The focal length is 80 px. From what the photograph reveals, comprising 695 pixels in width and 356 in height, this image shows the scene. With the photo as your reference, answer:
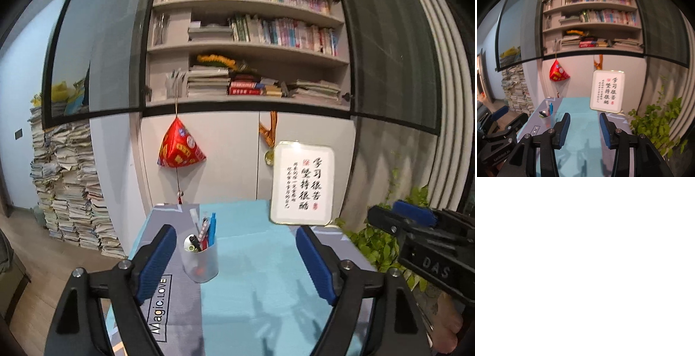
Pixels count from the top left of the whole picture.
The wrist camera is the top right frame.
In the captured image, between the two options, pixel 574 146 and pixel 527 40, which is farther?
pixel 527 40

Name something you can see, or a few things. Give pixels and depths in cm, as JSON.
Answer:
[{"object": "blue pen", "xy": [551, 108], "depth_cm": 34.6}]

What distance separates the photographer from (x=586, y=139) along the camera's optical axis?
321 mm

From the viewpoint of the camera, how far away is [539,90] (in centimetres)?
81.6

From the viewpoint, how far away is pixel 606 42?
0.772 meters

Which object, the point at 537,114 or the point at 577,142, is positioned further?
the point at 537,114

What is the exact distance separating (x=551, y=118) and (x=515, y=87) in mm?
1142

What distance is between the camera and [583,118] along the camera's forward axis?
0.445 meters

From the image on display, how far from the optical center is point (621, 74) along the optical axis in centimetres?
43.8

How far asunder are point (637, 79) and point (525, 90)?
1.403 m

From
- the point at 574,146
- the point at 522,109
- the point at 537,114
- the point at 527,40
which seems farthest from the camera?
the point at 522,109

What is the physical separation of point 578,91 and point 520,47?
0.822 m

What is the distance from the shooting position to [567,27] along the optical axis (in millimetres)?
611

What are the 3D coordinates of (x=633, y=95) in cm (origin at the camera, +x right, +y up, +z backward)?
(52.3, -2.5, -80.9)

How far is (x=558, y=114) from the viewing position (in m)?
0.479

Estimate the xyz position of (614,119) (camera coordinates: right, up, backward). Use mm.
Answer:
(158, -140, -417)

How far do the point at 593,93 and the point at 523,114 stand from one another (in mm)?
419

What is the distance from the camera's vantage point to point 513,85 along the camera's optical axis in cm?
96.4
